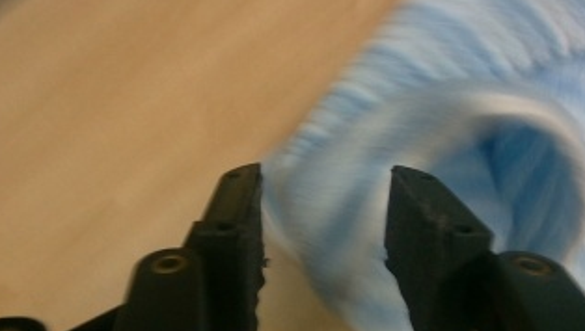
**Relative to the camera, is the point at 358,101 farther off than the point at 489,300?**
Yes

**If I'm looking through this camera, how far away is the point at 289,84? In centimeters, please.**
About 23.9 cm

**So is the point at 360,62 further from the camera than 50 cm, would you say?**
No

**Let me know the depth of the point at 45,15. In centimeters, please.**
About 30.2 cm

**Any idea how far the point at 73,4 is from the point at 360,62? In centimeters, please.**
About 22.1 cm

